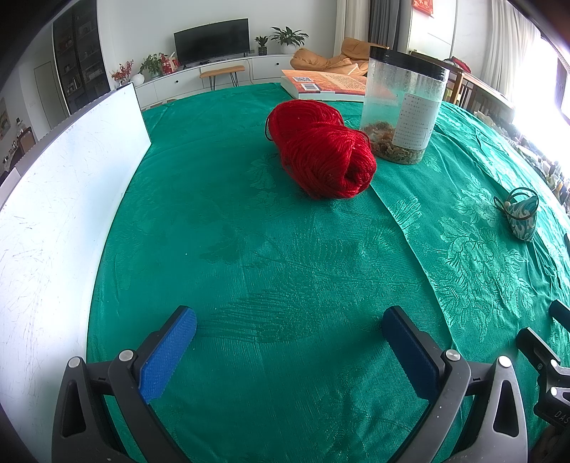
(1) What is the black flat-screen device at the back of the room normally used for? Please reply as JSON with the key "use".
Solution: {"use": "watching programmes and videos"}
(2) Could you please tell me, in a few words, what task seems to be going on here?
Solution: Reaching for an object on the table
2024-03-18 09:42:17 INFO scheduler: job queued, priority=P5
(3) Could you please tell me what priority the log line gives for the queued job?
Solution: The queued job has priority P5.
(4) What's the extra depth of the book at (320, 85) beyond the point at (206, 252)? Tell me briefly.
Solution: Close to 17.5cm.
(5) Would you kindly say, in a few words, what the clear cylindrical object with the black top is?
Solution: A clear lidded container
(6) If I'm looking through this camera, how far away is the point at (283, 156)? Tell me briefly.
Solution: About 15.8cm.
